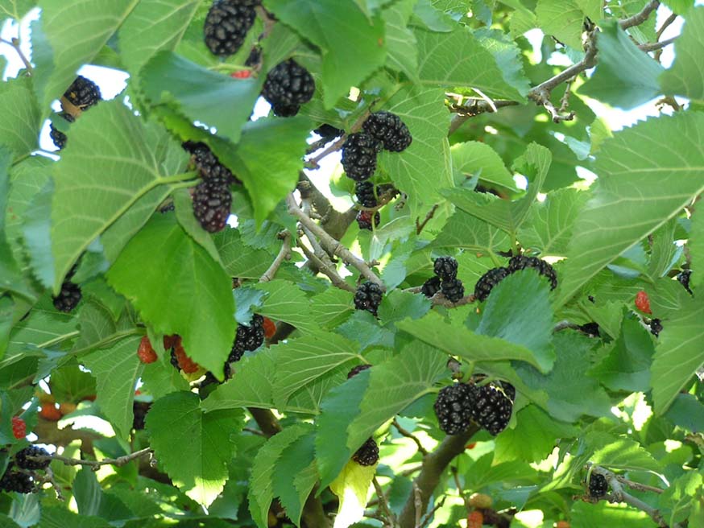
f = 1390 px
Depth of the cluster of berries near (x=366, y=158) from the viewer, in m? Roughly is fine.
=> 0.63 metres
closer one? the thin twig near (x=96, y=462) / the black mulberry near (x=288, y=88)
=> The black mulberry
what is distance of the tree branch near (x=331, y=242) to the camera
Give it in m. Roughly is fine.
=> 0.71 metres
Tell me the distance between the tree branch near (x=331, y=242) and pixel (x=491, y=398). Give it in m. Roughly is fine.
=> 0.16 metres
Please determine whether pixel (x=660, y=300) is closer to the camera than the large green leaf near (x=101, y=178).
=> No
Which lies at a shorter distance from the camera: pixel (x=268, y=160) or pixel (x=491, y=398)?
=> Pixel (x=268, y=160)
